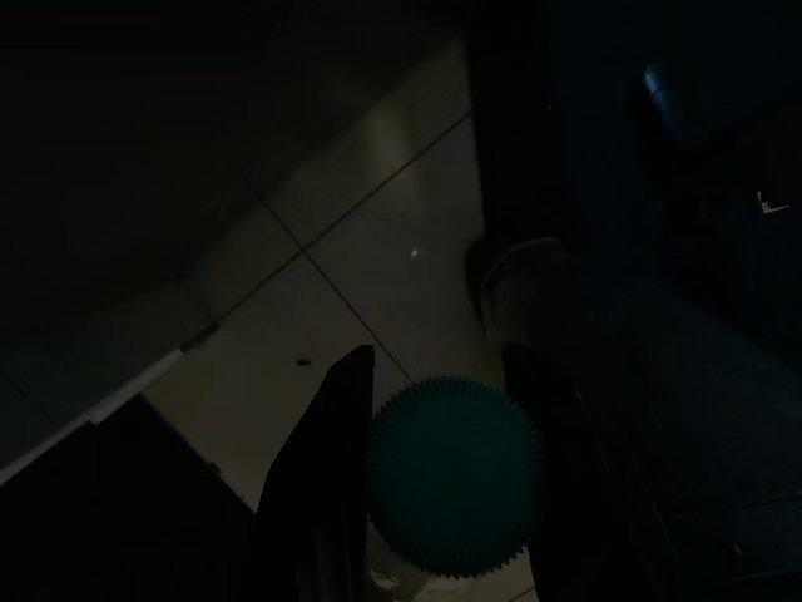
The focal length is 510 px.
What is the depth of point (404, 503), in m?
0.08
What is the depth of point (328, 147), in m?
0.59
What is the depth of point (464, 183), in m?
0.59
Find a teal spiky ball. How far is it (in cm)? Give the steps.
Position in the image: (455, 470)
Edge pixels: (454, 378), (454, 576)
Apparent size = 576 − 378 = 198 px
True size ≈ 2.9 cm
Distance = focal length × true size ÷ apparent size = 510 × 2.9 ÷ 198 = 7.5 cm
